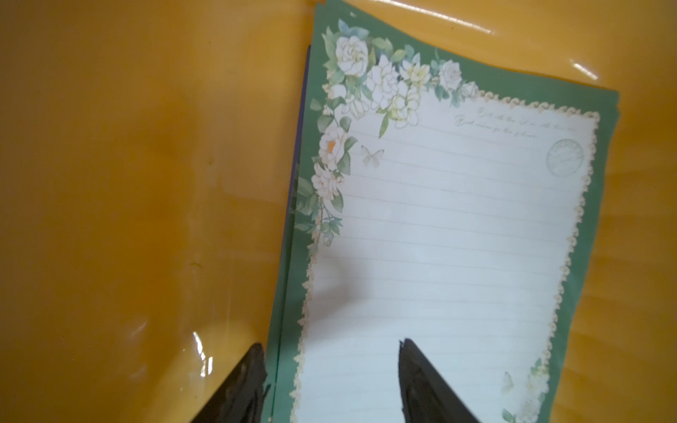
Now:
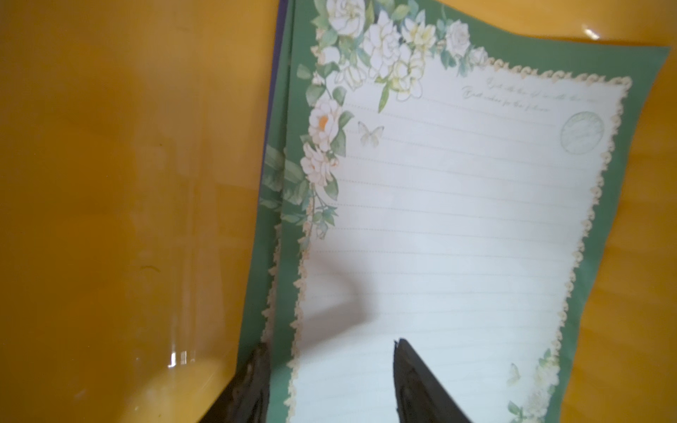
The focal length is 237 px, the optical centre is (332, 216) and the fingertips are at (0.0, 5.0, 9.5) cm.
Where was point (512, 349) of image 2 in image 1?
[506, 358]
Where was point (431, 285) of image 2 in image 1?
[426, 293]
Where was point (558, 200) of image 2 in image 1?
[546, 218]
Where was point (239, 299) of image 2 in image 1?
[266, 297]
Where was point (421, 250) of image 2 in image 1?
[418, 260]
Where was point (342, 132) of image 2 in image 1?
[347, 154]
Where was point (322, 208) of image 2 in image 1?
[329, 219]
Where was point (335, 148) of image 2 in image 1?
[341, 168]
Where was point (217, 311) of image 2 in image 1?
[249, 306]
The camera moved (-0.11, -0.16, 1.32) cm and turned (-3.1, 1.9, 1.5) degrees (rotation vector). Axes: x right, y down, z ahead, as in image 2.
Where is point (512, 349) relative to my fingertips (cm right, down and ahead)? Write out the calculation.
In image 1: (506, 358)
Lens distortion: small
Corrected for the turn = (506, 358) rotated by (3.1, -1.9, -1.5) degrees = (493, 334)
Shift in x = 493 - 512 = -19 px
Pixels from centre = 493 - 332 = 161 px
Depth = (focal length · move right - pixels from centre · move ahead) / shift = (237 · (-0.11) - 161 · 1.32) / (-19) = (-26.07 - 212.52) / (-19) = -238.59 / (-19) = 12.6 cm
Right of the camera ≈ 9.6 cm
Down from the camera ≈ 6.6 cm
Offset = (right, down, depth) - fingertips = (9.6, 6.6, 12.6) - (0.0, 5.0, 9.5) = (9.6, 1.6, 3.1) cm
Between the fingers? no
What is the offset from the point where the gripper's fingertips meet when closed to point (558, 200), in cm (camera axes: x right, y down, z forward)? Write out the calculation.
In image 1: (546, 218)
Lens distortion: small
Corrected for the turn = (546, 218) rotated by (3.1, -1.9, -1.5) degrees = (532, 200)
Shift in x = 532 - 558 = -26 px
Pixels from centre = 532 - 332 = 200 px
Depth = (focal length · move right - pixels from centre · move ahead) / shift = (237 · (-0.11) - 200 · 1.32) / (-26) = (-26.07 - 264) / (-26) = -290.07 / (-26) = 11.2 cm
Right of the camera = (x - centre x) · depth / focal length = (558 - 332) · 11.2 / 237 = 10.7 cm
Down from the camera = (y - centre y) · depth / focal length = (200 - 216) · 11.2 / 237 = -0.8 cm
Offset = (right, down, depth) - fingertips = (10.7, -0.8, 11.2) - (0.0, 5.0, 9.5) = (10.7, -5.8, 1.7) cm
Between the fingers? no
